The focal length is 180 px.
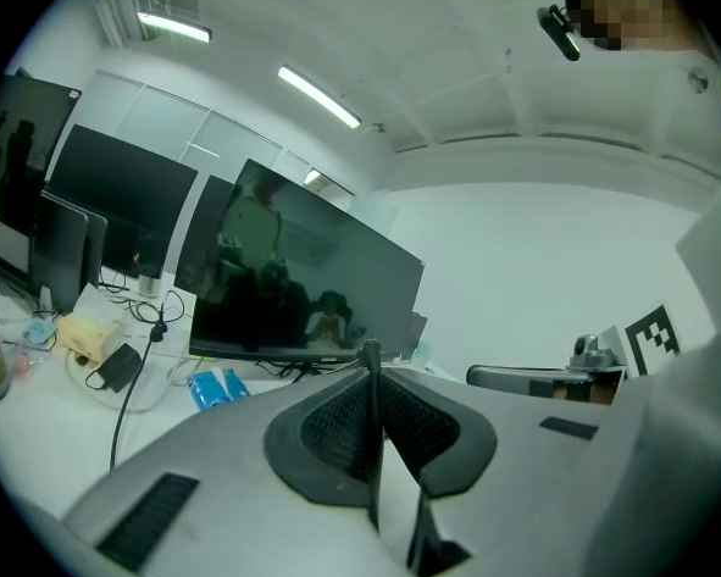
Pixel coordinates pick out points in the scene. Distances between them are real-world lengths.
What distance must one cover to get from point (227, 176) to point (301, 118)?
1.350m

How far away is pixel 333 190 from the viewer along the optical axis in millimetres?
2811

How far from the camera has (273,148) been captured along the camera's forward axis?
6.510 feet

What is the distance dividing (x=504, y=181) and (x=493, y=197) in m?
0.330

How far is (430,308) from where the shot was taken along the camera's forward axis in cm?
175.0

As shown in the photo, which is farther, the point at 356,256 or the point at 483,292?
the point at 483,292

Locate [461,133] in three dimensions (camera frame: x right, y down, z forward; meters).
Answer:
(1.533, -2.355, 2.024)

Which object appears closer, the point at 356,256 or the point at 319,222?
the point at 319,222

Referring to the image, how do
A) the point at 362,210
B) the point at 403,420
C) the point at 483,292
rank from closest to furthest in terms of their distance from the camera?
1. the point at 403,420
2. the point at 483,292
3. the point at 362,210

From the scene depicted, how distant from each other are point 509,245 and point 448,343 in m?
1.029

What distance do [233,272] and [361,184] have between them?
320.0 cm

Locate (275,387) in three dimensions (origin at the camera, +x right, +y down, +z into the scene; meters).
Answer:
(-0.211, 0.245, 0.407)

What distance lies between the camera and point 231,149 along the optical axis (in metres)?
1.697

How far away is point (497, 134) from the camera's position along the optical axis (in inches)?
64.32

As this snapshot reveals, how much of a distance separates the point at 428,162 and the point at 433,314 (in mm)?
2415

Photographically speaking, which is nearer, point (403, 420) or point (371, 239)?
point (403, 420)

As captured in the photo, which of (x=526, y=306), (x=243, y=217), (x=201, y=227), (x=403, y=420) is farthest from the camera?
(x=526, y=306)

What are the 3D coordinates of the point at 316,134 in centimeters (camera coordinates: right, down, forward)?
(-68.6, -229.9, 221.1)

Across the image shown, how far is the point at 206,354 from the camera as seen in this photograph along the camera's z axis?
270 millimetres

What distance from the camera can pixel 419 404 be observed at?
0.241 ft

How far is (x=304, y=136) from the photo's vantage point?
6.990 ft

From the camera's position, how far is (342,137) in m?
2.427

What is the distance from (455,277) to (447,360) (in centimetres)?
77.3
